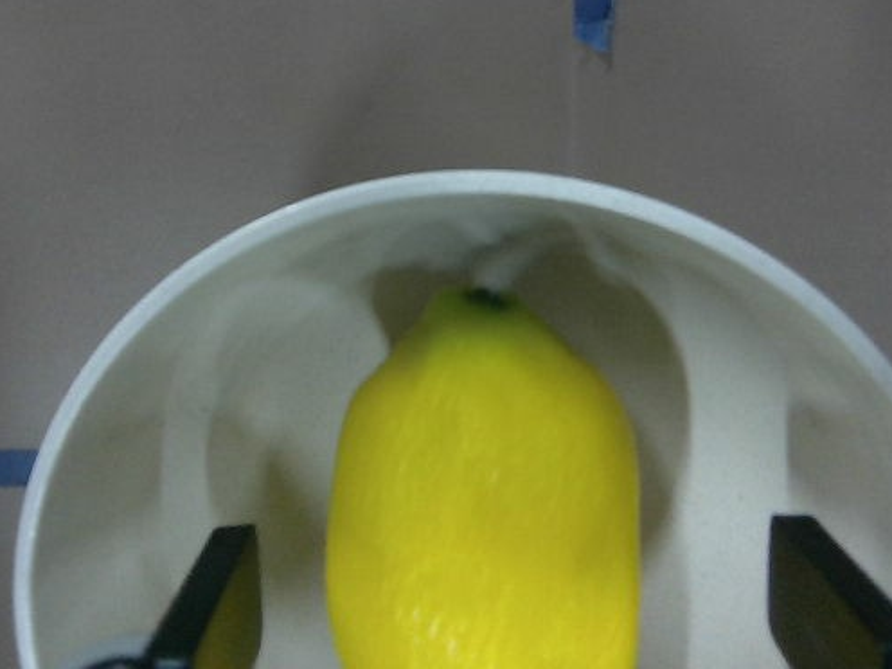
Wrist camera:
The bowl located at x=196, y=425 is positioned to the gripper's left.
For the jaws to point directly at the bowl, the camera frame direction is up.
